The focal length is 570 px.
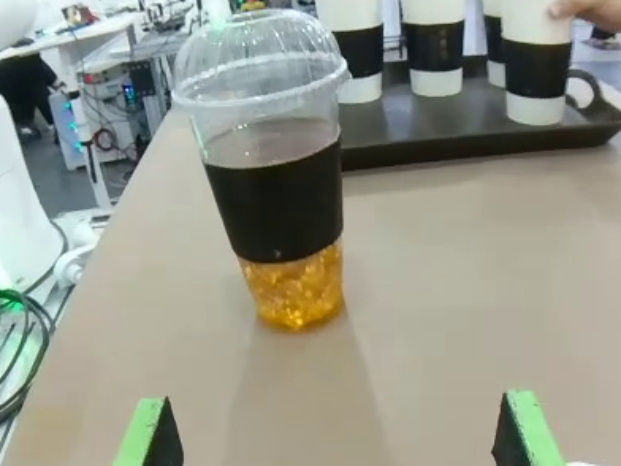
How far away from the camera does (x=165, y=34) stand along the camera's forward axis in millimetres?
2267

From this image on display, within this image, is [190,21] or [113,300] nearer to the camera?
[113,300]

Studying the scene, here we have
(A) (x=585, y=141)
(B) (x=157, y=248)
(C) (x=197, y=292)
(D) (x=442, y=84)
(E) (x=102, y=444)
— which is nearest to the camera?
(E) (x=102, y=444)

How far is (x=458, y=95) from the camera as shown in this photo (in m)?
0.67

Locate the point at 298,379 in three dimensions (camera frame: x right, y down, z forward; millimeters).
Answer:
(-7, 79, 305)

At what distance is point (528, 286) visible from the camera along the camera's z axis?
0.35 metres

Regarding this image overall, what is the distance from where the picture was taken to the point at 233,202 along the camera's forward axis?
29.1cm

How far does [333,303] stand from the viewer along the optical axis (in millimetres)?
341

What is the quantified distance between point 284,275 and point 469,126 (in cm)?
35.1

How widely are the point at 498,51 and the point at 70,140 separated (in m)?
2.80

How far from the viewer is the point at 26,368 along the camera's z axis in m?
0.55

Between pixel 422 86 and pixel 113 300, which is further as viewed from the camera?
pixel 422 86

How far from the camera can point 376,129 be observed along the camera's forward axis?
1.971ft

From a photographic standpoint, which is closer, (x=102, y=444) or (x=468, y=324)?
(x=102, y=444)

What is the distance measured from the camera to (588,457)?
229 mm

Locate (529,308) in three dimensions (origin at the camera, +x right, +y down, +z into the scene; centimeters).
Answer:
(13.3, 4.6, 32.9)

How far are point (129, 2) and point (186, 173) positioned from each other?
2148 millimetres

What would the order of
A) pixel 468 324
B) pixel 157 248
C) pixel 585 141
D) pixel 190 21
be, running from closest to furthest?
pixel 468 324
pixel 157 248
pixel 585 141
pixel 190 21

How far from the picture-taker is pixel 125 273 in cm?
41.9

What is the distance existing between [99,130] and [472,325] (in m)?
2.87

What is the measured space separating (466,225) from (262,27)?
234 millimetres

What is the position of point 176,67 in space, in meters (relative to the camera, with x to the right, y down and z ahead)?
(-0.067, -0.082, 0.273)

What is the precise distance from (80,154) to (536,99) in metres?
2.90
